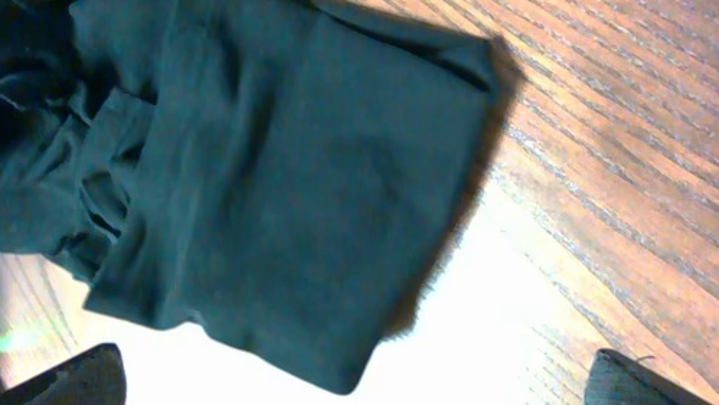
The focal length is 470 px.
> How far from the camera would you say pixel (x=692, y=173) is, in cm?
17.4cm
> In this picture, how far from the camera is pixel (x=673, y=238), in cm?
17.8cm
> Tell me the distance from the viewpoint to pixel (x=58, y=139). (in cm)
28.3cm
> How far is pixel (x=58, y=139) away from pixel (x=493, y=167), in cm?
25.6cm
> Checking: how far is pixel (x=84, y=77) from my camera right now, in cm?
28.3cm
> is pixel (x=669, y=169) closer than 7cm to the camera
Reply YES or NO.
NO
